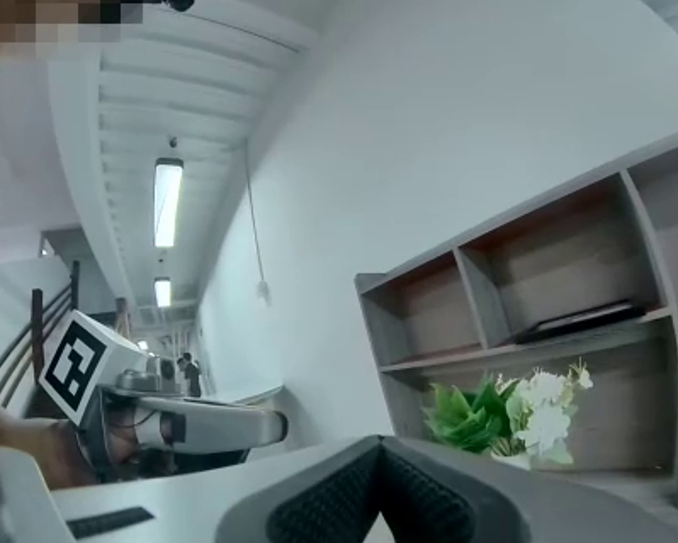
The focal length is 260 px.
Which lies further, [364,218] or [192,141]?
[192,141]

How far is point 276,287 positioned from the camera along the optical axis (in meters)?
1.489

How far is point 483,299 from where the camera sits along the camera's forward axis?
1.467 ft

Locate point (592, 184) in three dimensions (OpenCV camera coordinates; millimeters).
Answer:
(358, -148, 265)

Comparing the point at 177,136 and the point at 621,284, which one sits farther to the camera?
the point at 177,136

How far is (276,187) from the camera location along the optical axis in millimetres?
1494

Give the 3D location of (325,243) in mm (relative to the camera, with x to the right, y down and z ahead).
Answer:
(-57, -116, 1077)

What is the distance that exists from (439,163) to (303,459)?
72.2cm

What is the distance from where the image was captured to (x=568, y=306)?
0.376m

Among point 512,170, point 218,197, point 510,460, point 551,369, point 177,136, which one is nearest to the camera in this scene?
point 510,460

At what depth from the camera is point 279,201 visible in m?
1.452

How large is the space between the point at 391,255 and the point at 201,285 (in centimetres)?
361.2

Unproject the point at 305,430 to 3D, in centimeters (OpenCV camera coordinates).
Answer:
(-22.2, 88.9, 129.6)

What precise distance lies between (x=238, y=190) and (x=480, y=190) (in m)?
1.992

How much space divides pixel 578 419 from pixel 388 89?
1.088 metres

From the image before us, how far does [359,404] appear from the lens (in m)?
0.916

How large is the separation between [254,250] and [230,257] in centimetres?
66.4

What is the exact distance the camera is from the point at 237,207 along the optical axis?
7.007 ft

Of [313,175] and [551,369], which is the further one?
[313,175]

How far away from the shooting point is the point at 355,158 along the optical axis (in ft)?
3.038

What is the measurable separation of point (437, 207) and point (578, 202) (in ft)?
1.159

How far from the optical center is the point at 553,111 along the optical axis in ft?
1.301

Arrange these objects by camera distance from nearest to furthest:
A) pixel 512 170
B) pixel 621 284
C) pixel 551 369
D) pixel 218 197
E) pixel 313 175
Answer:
pixel 621 284
pixel 551 369
pixel 512 170
pixel 313 175
pixel 218 197
